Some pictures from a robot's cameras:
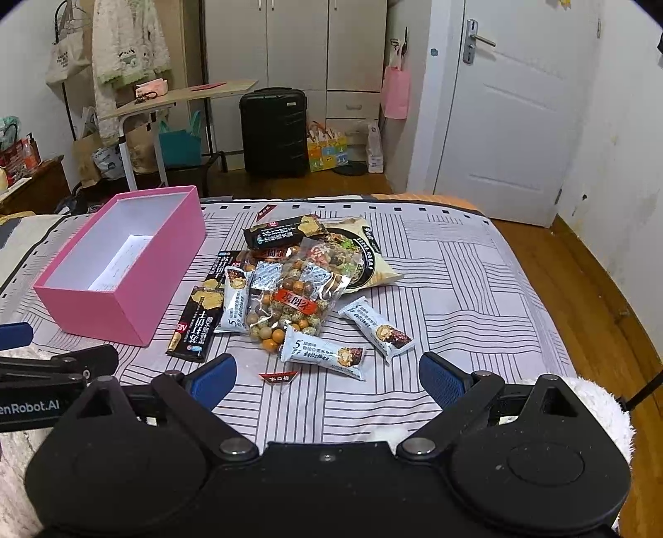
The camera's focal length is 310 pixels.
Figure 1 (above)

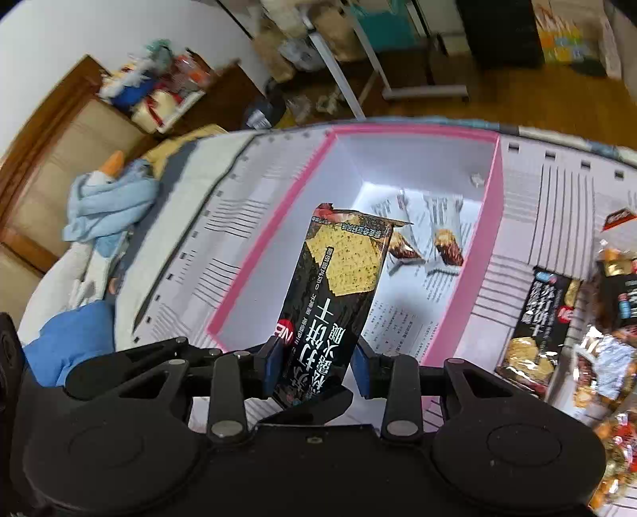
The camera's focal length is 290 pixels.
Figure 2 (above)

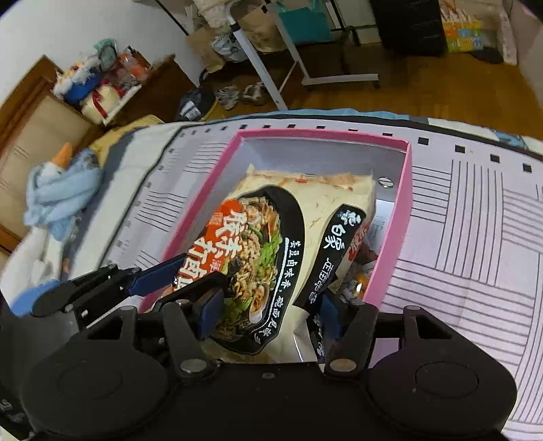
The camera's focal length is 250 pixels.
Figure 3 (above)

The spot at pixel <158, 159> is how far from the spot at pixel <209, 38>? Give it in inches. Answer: 44.7 inches
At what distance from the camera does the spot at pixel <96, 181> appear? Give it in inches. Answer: 27.7 inches
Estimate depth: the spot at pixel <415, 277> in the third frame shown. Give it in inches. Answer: 8.8 inches
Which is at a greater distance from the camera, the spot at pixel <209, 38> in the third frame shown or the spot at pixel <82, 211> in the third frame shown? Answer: the spot at pixel <209, 38> in the third frame shown
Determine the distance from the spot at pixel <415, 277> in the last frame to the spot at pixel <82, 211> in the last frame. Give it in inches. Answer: 36.6 inches
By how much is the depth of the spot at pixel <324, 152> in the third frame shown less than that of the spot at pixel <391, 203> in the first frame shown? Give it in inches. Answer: 15.8 inches
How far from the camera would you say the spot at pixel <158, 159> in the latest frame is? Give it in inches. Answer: 23.0 inches
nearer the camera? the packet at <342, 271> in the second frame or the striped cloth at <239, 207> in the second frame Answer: the packet
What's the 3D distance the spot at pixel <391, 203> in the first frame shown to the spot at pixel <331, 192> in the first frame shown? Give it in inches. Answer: 40.7 inches
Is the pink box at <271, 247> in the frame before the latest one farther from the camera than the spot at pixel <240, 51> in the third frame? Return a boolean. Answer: false
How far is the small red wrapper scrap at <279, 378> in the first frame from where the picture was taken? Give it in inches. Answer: 13.4 inches
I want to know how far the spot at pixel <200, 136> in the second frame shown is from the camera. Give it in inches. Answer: 34.9 inches
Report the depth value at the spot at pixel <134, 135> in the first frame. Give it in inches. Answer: 50.1 inches
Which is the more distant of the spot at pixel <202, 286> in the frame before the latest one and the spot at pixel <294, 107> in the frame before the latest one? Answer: the spot at pixel <294, 107> in the frame before the latest one
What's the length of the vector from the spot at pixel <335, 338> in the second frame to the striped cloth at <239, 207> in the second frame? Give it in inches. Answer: 17.9 inches
